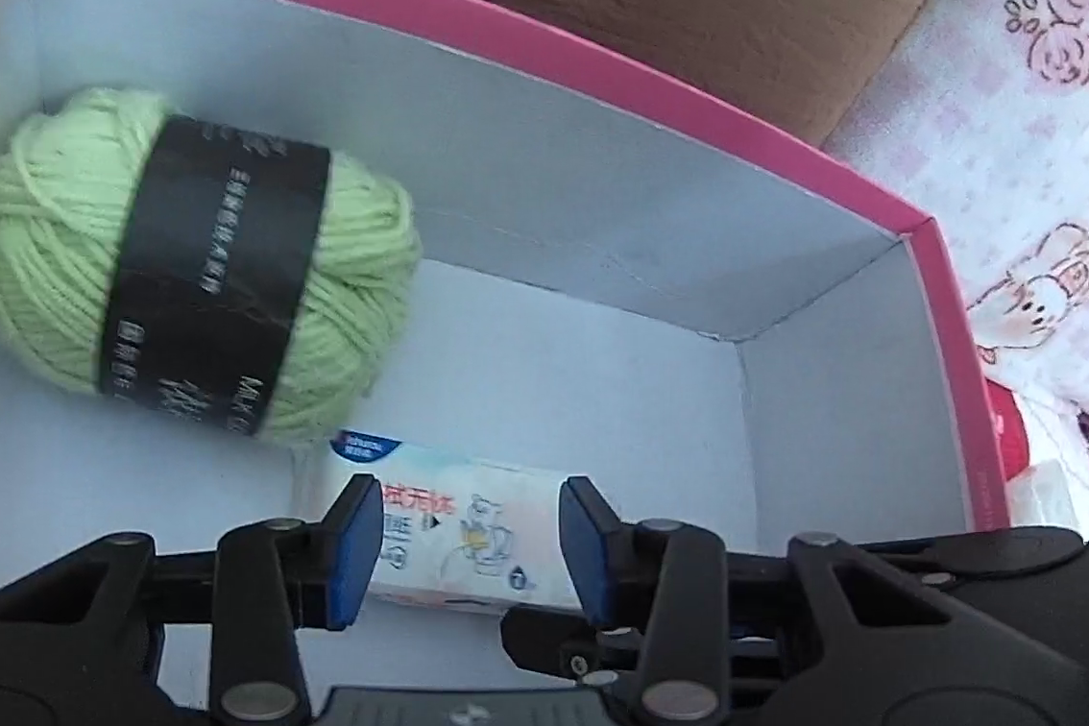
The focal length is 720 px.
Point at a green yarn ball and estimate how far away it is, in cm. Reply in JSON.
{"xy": [190, 272], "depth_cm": 14.4}
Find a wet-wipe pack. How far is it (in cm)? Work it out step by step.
Location: (459, 538)
Edges: (431, 605), (459, 459)
Apparent span = sqrt((459 - 431)^2 + (605 - 459)^2) = 149 px
Physical span ≈ 4.2 cm
Depth = focal length * physical span / apparent span = 720 * 4.2 / 149 = 20.3 cm
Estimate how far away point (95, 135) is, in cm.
14.3
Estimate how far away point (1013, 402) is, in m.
0.391
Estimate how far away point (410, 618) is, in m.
0.193
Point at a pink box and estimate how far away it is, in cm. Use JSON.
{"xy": [478, 12], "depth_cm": 15.5}
